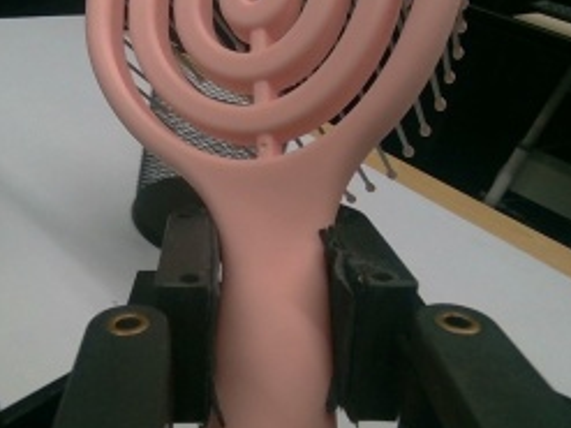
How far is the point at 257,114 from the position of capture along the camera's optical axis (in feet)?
0.298

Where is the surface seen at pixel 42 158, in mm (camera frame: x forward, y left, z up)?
(325, 166, 38)

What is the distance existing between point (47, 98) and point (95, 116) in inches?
1.81

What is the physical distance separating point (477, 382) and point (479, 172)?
1.740 meters

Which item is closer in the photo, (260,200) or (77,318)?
(260,200)

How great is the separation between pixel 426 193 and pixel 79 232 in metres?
0.333

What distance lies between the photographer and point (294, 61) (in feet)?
0.305

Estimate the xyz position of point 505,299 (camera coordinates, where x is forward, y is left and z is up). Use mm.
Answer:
(349, -142, -56)

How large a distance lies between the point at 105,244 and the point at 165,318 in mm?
222

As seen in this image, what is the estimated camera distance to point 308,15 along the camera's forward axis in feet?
0.304

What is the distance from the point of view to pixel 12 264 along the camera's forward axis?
0.789 feet

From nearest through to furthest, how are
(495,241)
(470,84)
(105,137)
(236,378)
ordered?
(236,378) < (105,137) < (495,241) < (470,84)

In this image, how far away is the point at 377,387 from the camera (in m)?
0.078

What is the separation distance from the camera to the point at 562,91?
4.926 feet

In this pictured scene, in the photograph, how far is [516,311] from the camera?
13.52 inches

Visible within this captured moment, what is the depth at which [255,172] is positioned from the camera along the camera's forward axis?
89 mm

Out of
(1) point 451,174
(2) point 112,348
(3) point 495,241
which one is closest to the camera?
(2) point 112,348

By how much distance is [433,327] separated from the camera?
71mm

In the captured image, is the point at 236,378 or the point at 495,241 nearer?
the point at 236,378

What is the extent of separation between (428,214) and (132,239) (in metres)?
0.244

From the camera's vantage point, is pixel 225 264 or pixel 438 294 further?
pixel 438 294

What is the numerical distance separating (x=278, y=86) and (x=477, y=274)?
30.9 cm

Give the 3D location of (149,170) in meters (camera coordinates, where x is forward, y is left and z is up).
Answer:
(0.275, 0.077, 0.025)
